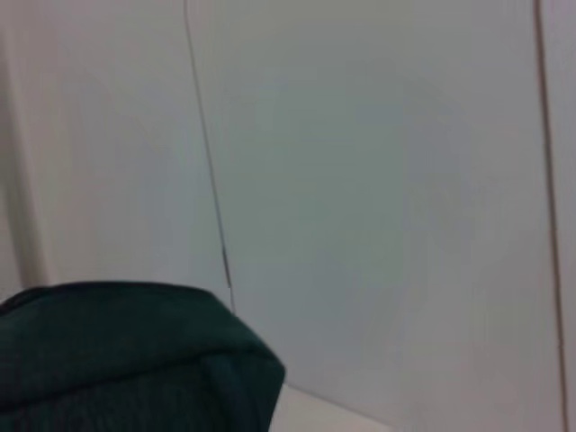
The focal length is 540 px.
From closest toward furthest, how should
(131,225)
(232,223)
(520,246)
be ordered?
(520,246) < (232,223) < (131,225)

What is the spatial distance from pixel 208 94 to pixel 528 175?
12.77 inches

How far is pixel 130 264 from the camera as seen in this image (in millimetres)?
788

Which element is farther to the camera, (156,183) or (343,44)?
(156,183)

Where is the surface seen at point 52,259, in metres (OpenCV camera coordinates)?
(-0.483, 0.084, 1.101)

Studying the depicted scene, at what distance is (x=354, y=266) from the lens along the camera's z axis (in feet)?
1.492

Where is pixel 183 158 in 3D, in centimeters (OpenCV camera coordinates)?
(-12.4, -6.6, 60.9)

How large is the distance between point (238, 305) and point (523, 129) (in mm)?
358

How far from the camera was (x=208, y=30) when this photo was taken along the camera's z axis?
52.1cm

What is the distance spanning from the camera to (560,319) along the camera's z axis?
34.7cm

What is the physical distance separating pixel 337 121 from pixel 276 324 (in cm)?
22.6

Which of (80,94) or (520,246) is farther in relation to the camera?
(80,94)

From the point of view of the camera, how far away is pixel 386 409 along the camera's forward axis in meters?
0.473

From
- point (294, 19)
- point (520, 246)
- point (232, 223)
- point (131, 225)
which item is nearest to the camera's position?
point (520, 246)

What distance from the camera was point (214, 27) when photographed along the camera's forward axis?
51.2cm

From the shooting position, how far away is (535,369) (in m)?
0.367

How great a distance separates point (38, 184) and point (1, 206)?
0.818 feet

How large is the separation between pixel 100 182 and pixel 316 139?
0.476 meters

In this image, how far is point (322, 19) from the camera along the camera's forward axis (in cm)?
41.6

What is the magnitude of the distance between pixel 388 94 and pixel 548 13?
0.115 m

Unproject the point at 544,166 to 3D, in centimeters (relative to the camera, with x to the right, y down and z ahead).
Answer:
(15.1, -3.1, 33.0)

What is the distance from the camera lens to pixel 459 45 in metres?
0.346

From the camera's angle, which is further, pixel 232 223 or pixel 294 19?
pixel 232 223
